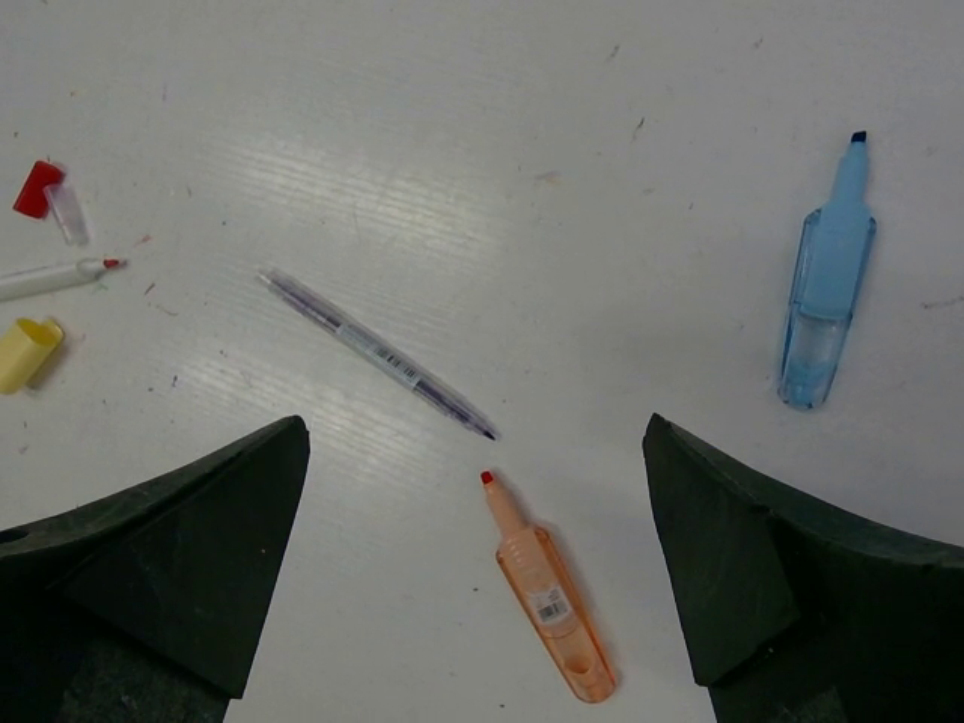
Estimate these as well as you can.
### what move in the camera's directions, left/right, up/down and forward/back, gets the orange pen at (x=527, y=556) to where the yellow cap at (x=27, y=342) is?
left by 26.8 cm; up by 10.1 cm; forward by 4.2 cm

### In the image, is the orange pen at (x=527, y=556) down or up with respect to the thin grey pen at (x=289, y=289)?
down

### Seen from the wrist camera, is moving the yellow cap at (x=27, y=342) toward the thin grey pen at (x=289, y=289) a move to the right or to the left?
right

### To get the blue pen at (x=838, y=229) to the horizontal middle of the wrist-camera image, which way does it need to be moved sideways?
left

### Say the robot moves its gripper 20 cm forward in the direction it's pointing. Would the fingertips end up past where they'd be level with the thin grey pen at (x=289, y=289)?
yes

